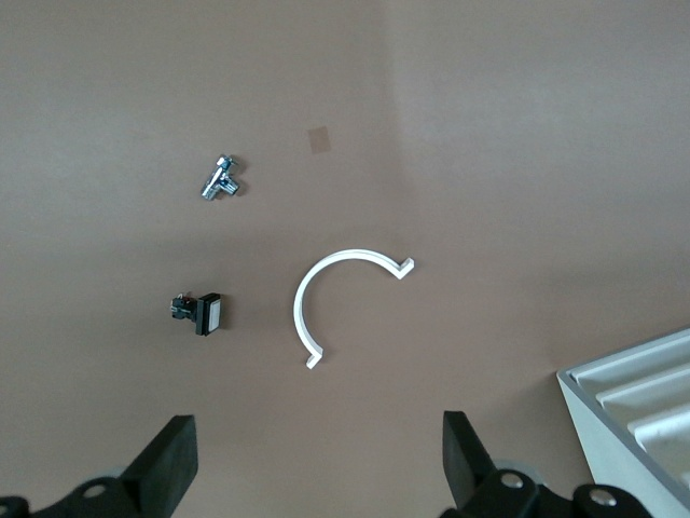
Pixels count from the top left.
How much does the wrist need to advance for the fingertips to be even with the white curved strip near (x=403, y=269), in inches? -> 14.4 in
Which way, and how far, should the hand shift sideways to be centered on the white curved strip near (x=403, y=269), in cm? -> 7.9 cm to the right
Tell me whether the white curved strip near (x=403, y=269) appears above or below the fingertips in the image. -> above
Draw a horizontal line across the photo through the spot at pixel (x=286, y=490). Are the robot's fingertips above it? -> yes
